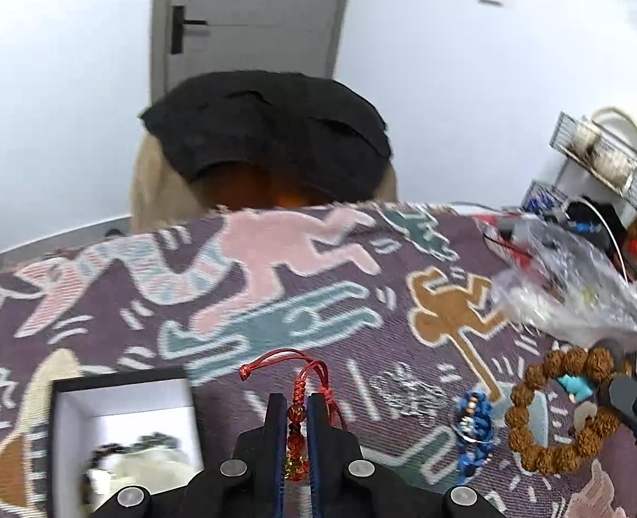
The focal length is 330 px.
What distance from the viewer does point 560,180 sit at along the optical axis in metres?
0.72

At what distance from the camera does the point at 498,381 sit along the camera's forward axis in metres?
0.30

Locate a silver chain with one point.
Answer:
(405, 390)

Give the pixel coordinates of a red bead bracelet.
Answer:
(295, 431)

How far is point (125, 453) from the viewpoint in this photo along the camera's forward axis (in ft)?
0.60

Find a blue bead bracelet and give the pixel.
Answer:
[475, 433]

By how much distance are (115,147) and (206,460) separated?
5.100ft

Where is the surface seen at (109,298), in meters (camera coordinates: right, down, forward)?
(-0.219, 0.034, 0.300)

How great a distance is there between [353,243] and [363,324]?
0.14 m

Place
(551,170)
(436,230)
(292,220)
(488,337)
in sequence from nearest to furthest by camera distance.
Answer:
(488,337)
(292,220)
(436,230)
(551,170)

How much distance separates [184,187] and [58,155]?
3.972 feet

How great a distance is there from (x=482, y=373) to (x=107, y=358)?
374 millimetres

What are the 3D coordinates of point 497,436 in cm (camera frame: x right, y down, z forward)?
(17.7, 16.0, 25.2)

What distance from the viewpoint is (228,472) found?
69mm

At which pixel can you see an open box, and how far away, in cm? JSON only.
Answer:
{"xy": [124, 428], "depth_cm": 19.9}

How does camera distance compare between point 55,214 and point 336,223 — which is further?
point 55,214

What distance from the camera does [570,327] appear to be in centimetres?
31.9

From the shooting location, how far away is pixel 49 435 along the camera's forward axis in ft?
0.45

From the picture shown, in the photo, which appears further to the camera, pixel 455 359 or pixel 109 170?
pixel 109 170

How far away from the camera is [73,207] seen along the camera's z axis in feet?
4.36

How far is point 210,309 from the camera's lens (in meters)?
0.31
